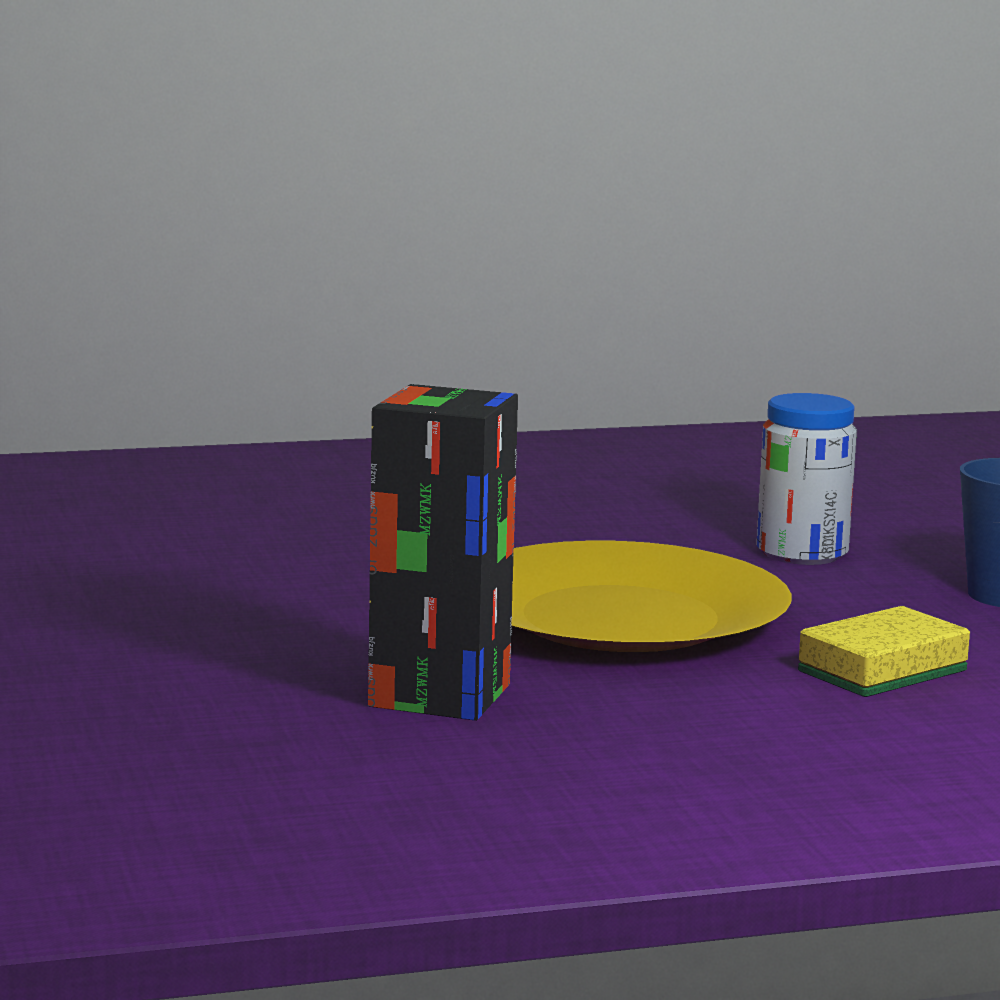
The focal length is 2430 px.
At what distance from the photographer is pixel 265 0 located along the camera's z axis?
2.083 metres

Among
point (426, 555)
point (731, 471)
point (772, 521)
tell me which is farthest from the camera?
point (731, 471)

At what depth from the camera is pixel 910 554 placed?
6.215ft

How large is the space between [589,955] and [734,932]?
1153mm

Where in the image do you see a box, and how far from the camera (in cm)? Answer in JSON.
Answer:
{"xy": [441, 550], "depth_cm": 149.1}

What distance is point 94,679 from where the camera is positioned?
5.145 ft

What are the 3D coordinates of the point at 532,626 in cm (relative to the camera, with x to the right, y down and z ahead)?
(2.2, 8.7, 167.8)

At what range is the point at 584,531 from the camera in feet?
6.342

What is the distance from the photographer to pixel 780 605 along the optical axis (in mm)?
1687

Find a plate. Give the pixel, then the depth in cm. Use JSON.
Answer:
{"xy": [639, 595], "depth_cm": 176.0}

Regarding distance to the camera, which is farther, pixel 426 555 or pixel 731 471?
pixel 731 471

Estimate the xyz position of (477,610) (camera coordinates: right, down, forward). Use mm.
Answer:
(-14, 68, 1494)

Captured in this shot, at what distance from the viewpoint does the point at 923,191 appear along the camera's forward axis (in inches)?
90.69

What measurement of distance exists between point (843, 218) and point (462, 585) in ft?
3.029

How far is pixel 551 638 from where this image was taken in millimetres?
1651

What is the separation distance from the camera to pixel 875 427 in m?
2.305

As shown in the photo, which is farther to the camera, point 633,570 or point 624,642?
point 633,570

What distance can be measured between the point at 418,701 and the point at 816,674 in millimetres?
274

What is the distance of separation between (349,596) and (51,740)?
34.1cm
